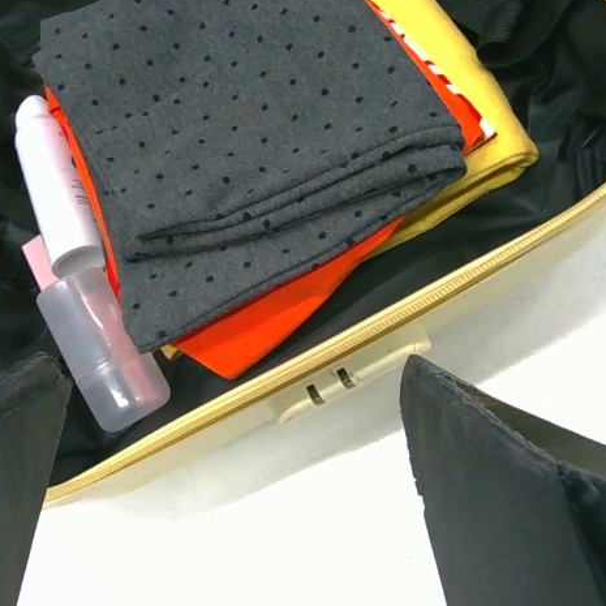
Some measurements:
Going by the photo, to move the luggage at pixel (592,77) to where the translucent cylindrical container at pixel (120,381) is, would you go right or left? left
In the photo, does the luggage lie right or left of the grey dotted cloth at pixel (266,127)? right
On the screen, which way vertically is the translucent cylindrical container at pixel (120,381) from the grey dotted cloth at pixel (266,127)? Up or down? down
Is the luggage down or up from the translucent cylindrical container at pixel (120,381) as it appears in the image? up
